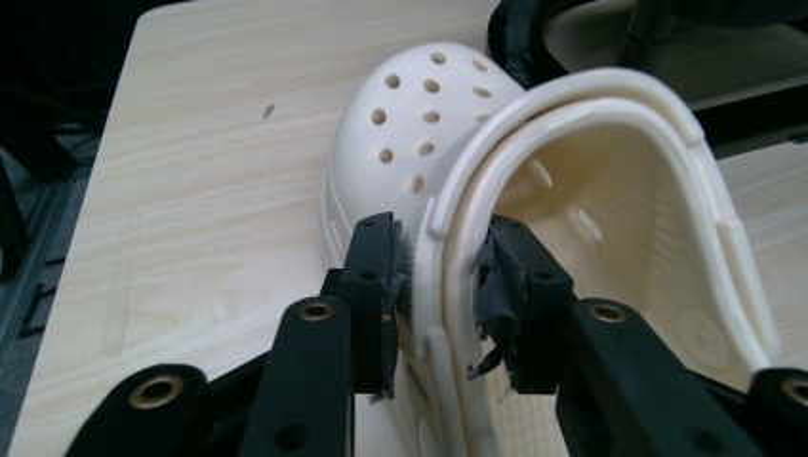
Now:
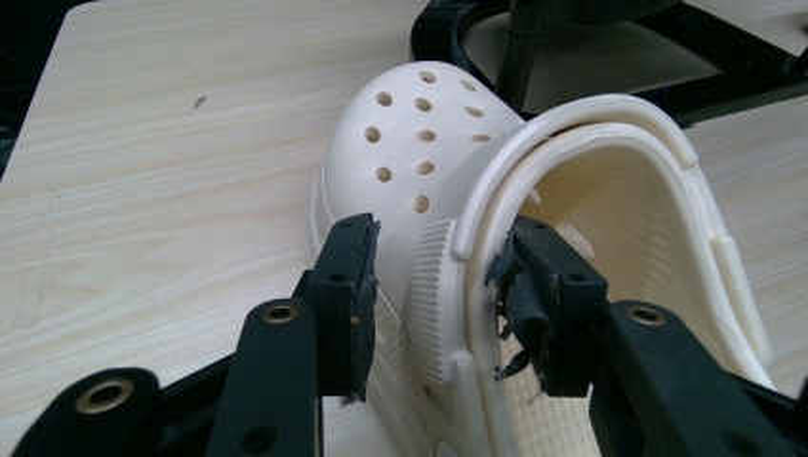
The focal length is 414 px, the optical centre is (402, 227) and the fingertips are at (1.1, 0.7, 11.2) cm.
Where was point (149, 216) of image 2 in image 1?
[225, 236]
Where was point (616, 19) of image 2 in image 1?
[768, 21]
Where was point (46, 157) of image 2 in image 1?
[124, 171]
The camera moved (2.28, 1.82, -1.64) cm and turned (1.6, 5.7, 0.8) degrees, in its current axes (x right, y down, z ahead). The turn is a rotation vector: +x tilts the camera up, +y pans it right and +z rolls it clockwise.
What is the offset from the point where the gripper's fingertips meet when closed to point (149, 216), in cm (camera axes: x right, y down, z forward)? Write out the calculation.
In image 1: (225, 236)
Lens distortion: small
With the camera's turn undone = (225, 236) rotated by (-1.6, -5.7, -0.8) degrees = (174, 251)
Disparity in y = 251 - 216 = 35 px
Pixels from centre = 251 - 227 = 24 px
Depth = (focal length * move down - pixels from centre * move ahead) / disparity = (414 * 1.82 - 24 * (-1.64)) / 35 = (753.48 - (-39.36)) / 35 = 792.84 / 35 = 22.7 cm
Right of the camera = (x - centre x) * depth / focal length = (149 - 402) * 22.7 / 414 = -13.9 cm
Down from the camera = (y - centre y) * depth / focal length = (216 - 227) * 22.7 / 414 = -0.6 cm
Offset = (right, down, depth) - fingertips = (-13.9, -0.6, 22.7) - (1.1, 0.7, 11.2) = (-15.0, -1.3, 11.5) cm
Would closing now pinch that exact spot? no
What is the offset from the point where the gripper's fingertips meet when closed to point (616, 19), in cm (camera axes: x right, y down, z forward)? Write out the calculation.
In image 1: (768, 21)
Lens distortion: small
With the camera's turn undone = (768, 21) rotated by (-1.6, -5.7, -0.8) degrees = (694, 46)
Disparity in x = 694 - 616 = 78 px
Pixels from centre = 694 - 402 = 292 px
Depth = (focal length * move right - pixels from centre * move ahead) / disparity = (414 * 2.28 - 292 * (-1.64)) / 78 = (943.92 - (-478.88)) / 78 = 1422.8 / 78 = 18.2 cm
Right of the camera ~ 9.5 cm
Down from the camera ~ -9.3 cm
Offset = (right, down, depth) - fingertips = (9.5, -9.3, 18.2) - (1.1, 0.7, 11.2) = (8.4, -10.0, 7.0) cm
Would closing now pinch that exact spot? no
